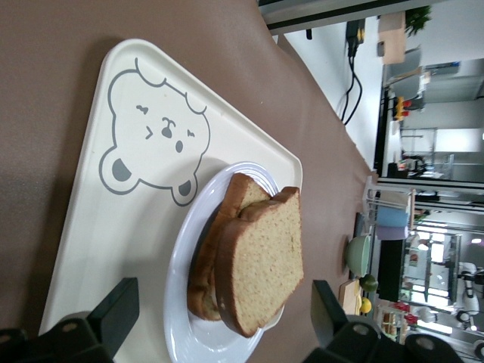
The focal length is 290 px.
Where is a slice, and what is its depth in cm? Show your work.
Location: (259, 272)
Edge pixels: (255, 202), (261, 326)
Apparent size = √((261 - 255)² + (326 - 202)²) = 124 px
True size ≈ 11.2 cm
Distance from the camera = focal length × true size / apparent size = 290 × 11.2 / 124 = 26.2 cm
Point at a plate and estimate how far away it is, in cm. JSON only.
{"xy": [195, 339], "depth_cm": 26.3}
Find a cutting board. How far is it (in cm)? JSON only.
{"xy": [350, 289], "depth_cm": 98.3}
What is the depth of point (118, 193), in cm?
21.3
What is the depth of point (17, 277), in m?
0.162
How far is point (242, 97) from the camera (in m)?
0.349
